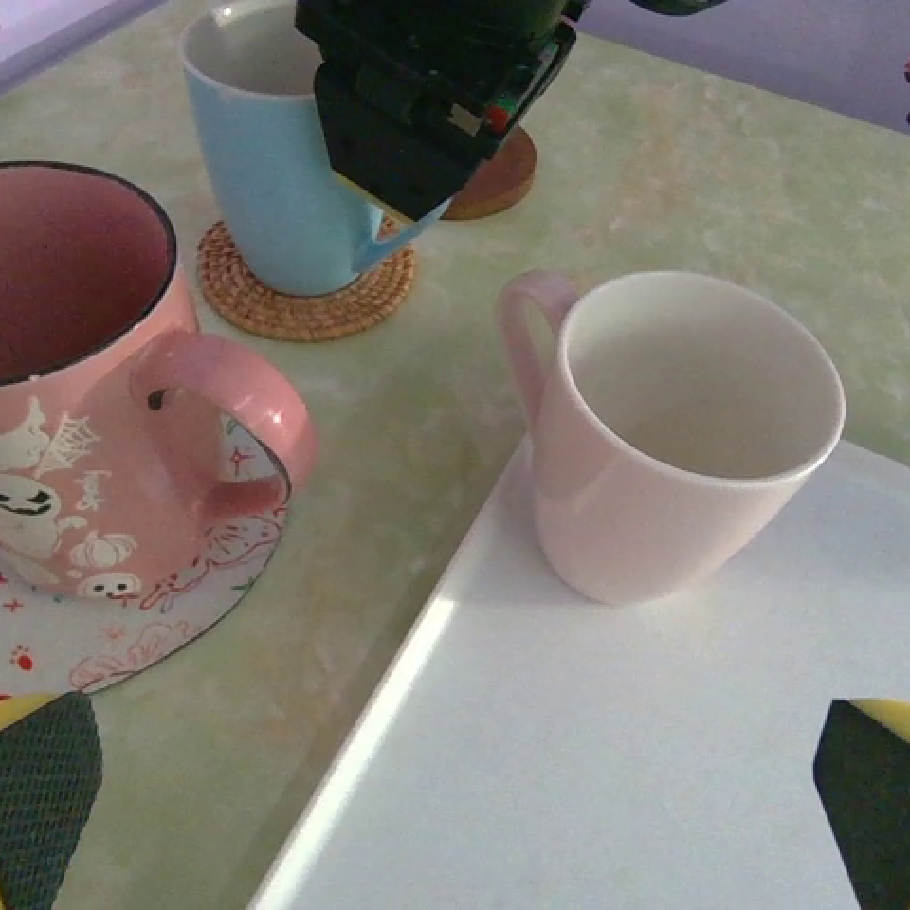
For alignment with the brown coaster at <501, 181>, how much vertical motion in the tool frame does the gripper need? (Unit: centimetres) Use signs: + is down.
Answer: -0.3
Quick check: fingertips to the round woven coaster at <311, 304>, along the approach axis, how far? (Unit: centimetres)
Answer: 27.3
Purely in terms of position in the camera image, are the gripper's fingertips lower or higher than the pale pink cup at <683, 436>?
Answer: lower
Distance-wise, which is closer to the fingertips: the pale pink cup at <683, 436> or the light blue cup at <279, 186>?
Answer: pale pink cup
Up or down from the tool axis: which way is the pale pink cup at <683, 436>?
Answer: down
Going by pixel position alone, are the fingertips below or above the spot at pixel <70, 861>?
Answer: above
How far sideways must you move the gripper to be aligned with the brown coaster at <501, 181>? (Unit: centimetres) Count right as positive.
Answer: 2.3
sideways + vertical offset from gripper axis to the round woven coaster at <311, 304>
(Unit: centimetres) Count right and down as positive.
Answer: -7.0, 3.8
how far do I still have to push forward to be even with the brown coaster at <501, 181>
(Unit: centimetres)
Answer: 37.0
